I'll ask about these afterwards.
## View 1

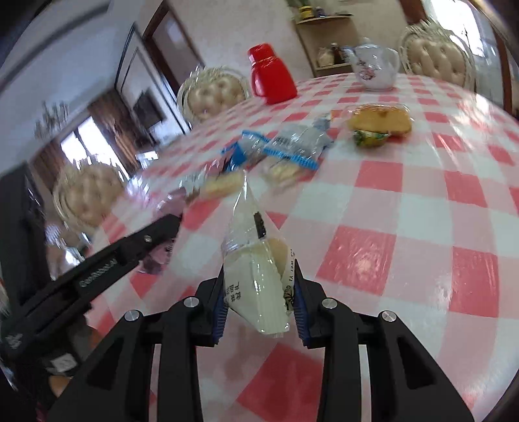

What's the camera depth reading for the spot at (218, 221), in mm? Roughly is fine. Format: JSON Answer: {"value_mm": 250}
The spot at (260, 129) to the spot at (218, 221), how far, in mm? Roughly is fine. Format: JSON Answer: {"value_mm": 305}
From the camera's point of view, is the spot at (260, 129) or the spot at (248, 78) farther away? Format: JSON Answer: {"value": "spot at (248, 78)"}
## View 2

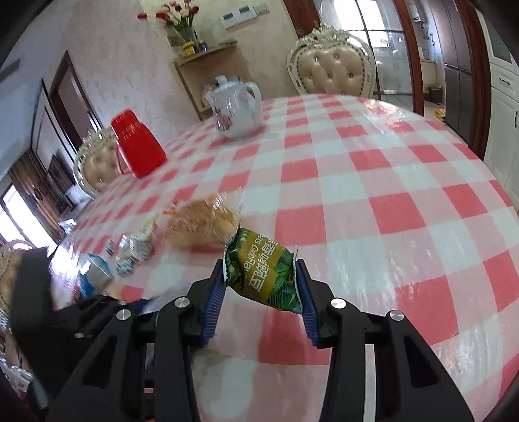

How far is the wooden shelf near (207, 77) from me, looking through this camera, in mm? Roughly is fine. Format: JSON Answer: {"value_mm": 1085}
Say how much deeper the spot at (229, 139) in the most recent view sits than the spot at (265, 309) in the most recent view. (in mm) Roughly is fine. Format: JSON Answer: {"value_mm": 359}
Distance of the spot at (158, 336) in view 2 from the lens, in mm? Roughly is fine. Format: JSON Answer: {"value_mm": 54}
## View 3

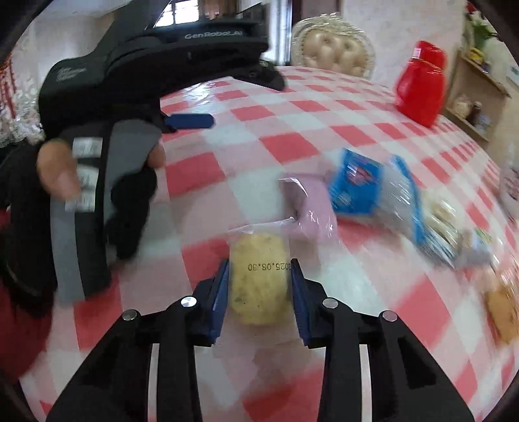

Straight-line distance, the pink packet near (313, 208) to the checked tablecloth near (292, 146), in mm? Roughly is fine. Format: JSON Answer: {"value_mm": 119}
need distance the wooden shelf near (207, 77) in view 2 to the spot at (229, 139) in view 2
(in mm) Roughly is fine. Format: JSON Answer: {"value_mm": 957}
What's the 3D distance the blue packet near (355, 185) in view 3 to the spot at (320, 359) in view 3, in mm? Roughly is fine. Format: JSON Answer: {"value_mm": 129}
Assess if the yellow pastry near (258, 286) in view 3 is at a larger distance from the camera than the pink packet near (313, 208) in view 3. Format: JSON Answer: {"value": false}
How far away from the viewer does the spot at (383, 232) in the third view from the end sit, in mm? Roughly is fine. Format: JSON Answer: {"value_mm": 150}
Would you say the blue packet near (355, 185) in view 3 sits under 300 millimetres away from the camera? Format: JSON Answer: {"value": true}
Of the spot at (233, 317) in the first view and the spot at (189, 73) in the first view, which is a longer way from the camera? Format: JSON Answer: {"value": "spot at (189, 73) in the first view"}
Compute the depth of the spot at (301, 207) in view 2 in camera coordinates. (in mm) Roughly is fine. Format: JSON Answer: {"value_mm": 235}
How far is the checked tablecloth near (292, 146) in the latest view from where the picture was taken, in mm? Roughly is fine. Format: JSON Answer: {"value_mm": 224}
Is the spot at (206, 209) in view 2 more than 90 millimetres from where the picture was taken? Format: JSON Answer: {"value": true}
